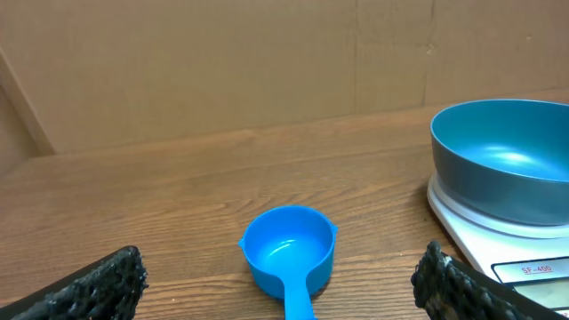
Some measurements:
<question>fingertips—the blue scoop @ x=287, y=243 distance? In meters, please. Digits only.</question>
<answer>0.226</answer>
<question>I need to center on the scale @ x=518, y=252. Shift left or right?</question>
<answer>right</answer>
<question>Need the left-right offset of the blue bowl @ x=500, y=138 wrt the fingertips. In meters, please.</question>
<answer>0.262 right</answer>
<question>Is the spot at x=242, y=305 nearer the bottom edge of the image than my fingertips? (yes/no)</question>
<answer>yes</answer>
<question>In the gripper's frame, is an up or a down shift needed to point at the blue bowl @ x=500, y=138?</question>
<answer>down</answer>
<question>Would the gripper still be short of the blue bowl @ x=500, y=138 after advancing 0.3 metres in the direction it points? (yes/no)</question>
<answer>no</answer>
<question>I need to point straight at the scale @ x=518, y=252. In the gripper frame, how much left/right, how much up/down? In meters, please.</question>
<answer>0.208 right, then 0.113 down</answer>
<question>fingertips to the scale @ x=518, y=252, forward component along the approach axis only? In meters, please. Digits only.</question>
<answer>0.122</answer>
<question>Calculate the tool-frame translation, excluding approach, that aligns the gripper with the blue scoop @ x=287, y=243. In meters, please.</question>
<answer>0.002 right, then 0.147 down</answer>
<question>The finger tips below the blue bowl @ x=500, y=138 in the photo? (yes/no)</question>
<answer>yes</answer>
